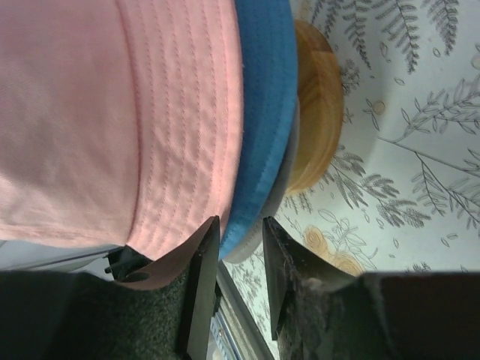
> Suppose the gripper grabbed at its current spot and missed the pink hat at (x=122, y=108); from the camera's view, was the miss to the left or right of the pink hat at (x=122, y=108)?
right
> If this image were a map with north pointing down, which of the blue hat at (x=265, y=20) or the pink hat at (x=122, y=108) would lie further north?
the pink hat
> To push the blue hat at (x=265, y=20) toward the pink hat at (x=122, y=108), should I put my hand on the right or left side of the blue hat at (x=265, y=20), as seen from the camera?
right
